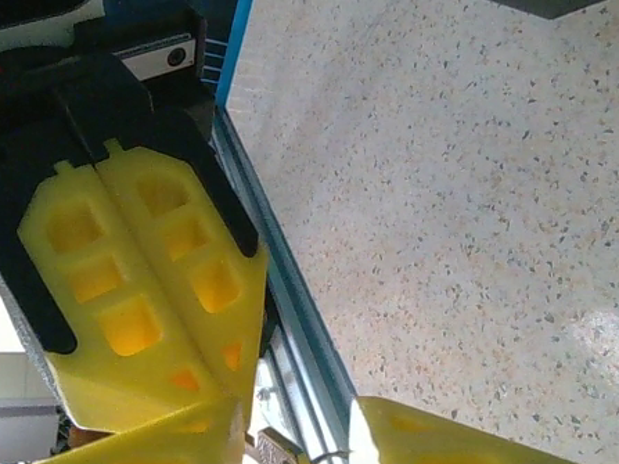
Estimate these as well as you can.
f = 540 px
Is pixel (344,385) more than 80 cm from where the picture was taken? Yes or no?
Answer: No
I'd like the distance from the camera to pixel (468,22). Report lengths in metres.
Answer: Around 0.271 m
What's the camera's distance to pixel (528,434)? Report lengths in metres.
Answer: Around 0.220 m
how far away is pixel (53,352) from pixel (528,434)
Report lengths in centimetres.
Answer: Around 19.1 cm
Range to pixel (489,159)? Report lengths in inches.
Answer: Around 9.9 in
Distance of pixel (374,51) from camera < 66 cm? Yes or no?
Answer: Yes
